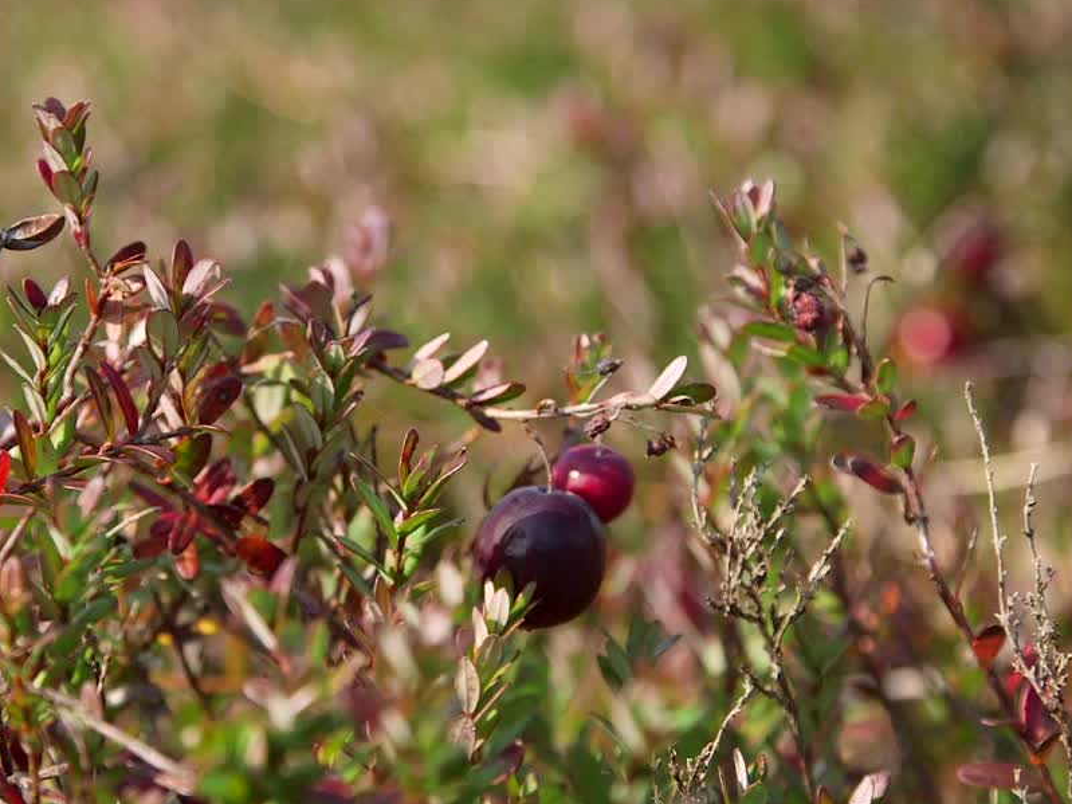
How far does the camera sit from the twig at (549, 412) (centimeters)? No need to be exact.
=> 25 cm.
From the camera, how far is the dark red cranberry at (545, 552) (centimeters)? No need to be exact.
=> 25 cm.
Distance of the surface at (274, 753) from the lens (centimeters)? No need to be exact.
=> 20 cm.
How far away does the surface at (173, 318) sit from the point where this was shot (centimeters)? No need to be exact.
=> 24 cm.
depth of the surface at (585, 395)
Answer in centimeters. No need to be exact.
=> 26 cm.
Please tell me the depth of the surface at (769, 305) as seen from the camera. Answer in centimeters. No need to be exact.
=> 27 cm.
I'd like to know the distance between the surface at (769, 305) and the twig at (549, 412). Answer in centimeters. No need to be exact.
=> 4 cm.
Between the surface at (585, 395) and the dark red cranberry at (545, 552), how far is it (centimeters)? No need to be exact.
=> 2 cm.
